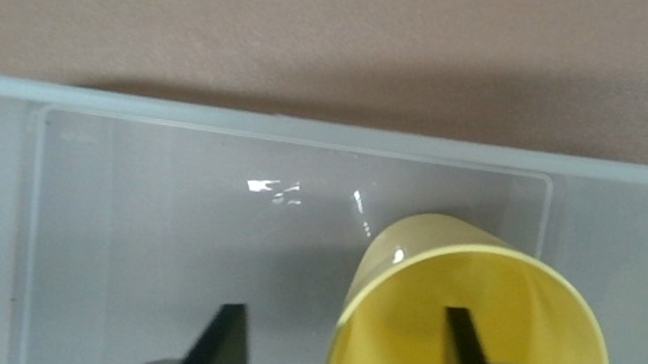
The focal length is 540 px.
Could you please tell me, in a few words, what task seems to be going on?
Picking up or placing a yellow cup

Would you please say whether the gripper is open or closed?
The gripper is open.

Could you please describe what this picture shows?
A yellow cup sits in a translucent plastic container on a brownish surface, with the dark, blurry tips of a gripper at the bottom edge.

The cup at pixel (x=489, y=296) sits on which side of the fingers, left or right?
Should be right.

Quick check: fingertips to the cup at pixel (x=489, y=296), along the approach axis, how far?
1.9 inches.

